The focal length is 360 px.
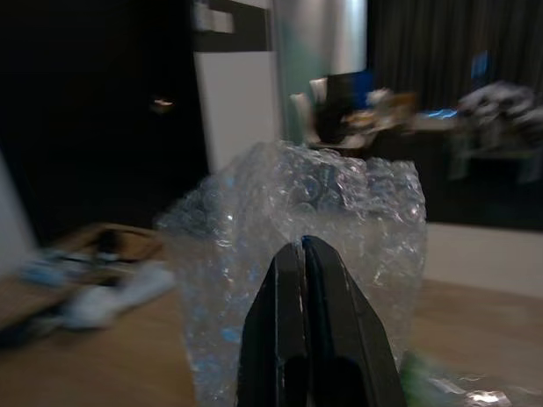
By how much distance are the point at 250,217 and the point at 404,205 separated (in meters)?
0.060

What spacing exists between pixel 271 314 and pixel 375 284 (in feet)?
0.196

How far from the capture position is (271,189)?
14.1 centimetres

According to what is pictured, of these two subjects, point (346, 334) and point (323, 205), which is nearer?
point (346, 334)

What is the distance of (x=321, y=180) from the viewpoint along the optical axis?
5.64 inches

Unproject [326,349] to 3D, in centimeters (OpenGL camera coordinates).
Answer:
(1.0, -2.8, -6.8)

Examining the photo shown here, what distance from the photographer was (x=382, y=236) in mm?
131

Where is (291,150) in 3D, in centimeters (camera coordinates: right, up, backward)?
(0.8, 2.3, -15.2)

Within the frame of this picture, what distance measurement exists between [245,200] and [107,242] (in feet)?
1.653

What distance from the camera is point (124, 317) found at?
0.441m

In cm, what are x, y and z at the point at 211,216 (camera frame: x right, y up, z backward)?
(-2.5, -0.5, -14.8)

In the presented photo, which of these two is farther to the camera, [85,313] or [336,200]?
[85,313]

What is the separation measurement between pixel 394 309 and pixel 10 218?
987mm

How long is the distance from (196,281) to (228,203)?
0.109 feet

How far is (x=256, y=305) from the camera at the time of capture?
0.083 m

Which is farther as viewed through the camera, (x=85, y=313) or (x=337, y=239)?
(x=85, y=313)

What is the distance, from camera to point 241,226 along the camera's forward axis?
5.49 inches

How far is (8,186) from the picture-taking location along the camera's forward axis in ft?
2.790

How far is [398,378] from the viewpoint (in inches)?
2.66

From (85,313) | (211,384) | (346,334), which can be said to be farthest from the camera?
(85,313)

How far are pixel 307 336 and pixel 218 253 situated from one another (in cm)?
6.9

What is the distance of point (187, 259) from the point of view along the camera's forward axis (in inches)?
5.65

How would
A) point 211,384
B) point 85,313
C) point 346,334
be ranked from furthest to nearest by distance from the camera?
point 85,313 > point 211,384 > point 346,334
